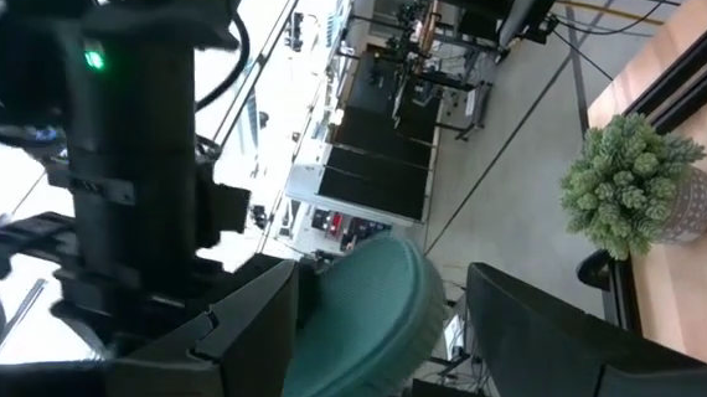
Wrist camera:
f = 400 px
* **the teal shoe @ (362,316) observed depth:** 17.4 centimeters
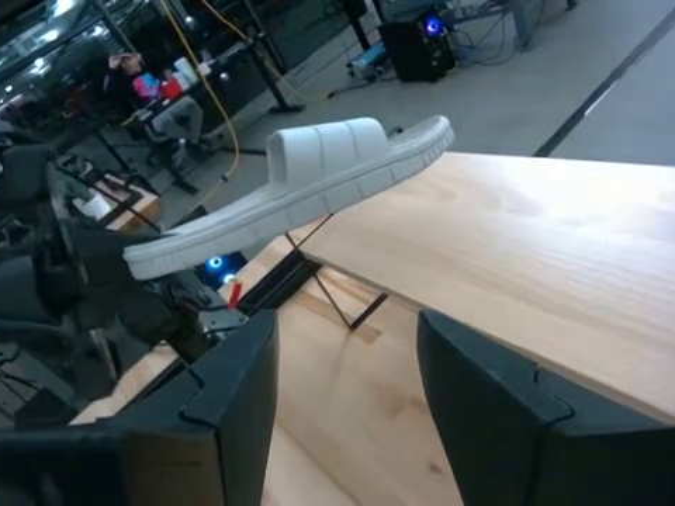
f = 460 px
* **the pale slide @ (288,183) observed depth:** 30.2 centimeters
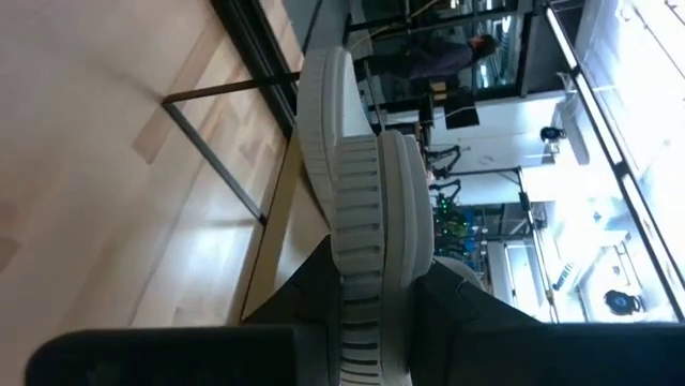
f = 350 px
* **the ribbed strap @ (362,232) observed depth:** 8.3 centimeters
